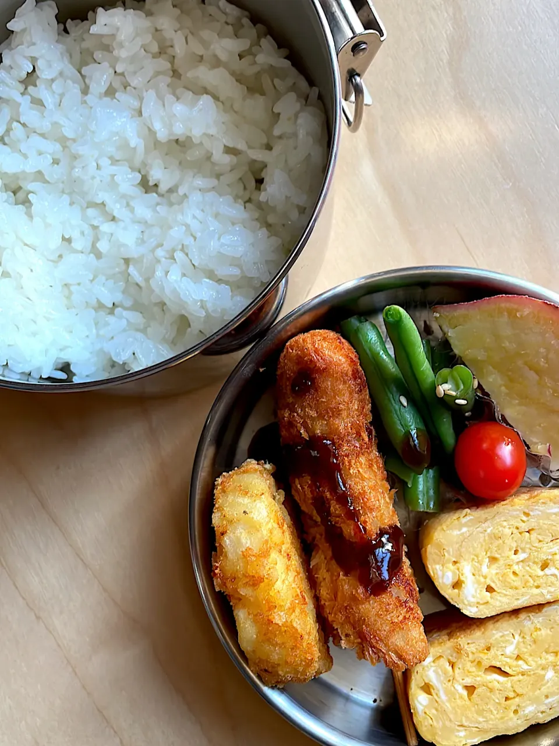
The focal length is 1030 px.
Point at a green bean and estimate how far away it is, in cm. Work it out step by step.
Pixel: (390, 393)
Endpoints: (354, 317), (424, 468)
Apparent size = √((424 - 354)² + (468 - 317)²) = 166 px
Actual size ≈ 4.9 cm
Depth = focal length · actual size / apparent size = 1030 · 4.9 / 166 = 30.4 cm
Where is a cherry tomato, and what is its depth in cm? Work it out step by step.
Pixel: (490, 460)
Endpoints: (478, 422), (502, 499)
Apparent size = √((502 - 478)² + (499 - 422)²) = 81 px
Actual size ≈ 2.3 cm
Depth = focal length · actual size / apparent size = 1030 · 2.3 / 81 = 29.2 cm
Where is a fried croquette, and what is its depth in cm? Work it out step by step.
Pixel: (346, 500)
Endpoints: (304, 333), (391, 668)
Apparent size = √((391 - 304)² + (668 - 333)²) = 346 px
Actual size ≈ 9.7 cm
Depth = focal length · actual size / apparent size = 1030 · 9.7 / 346 = 28.9 cm
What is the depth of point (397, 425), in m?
0.301
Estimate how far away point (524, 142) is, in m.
0.321
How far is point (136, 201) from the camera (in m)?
0.291
